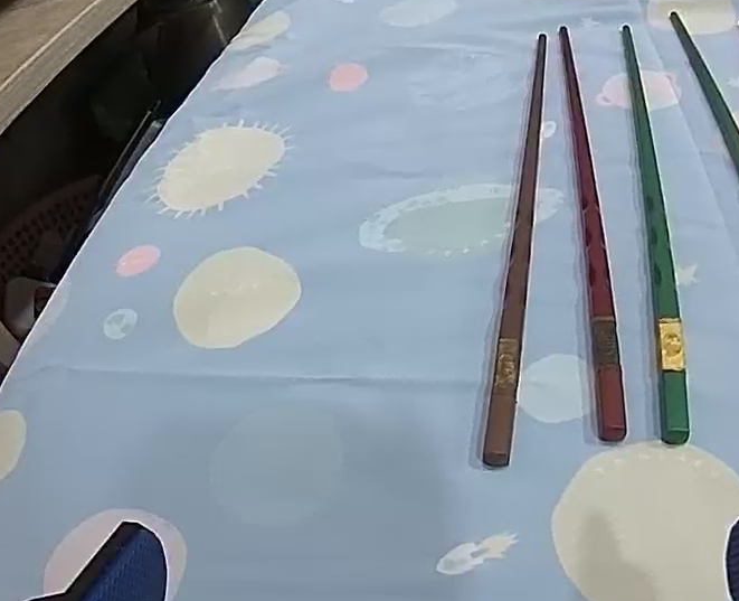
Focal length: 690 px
| front-most of the spot at column 509, row 250, the spot at column 580, row 582 | spot at column 580, row 582 |
| the spot at column 369, row 451 depth estimate (inches) | 7.5 |
| the spot at column 598, row 346 or the spot at column 150, row 583 farther away | spot at column 598, row 346 |
| the spot at column 150, row 583 ↔ the spot at column 509, row 250 distance (inches) | 6.5 |
| the spot at column 606, row 510 depth estimate (inches) | 6.4 |
| camera-to-spot at column 512, row 473 distance (inches) | 6.9 |
| the spot at column 580, row 582 to the spot at column 606, row 510 dist (inches) | 0.8 |
| the spot at column 598, row 346 to the spot at column 369, row 451 straight line (inches) | 2.9 |
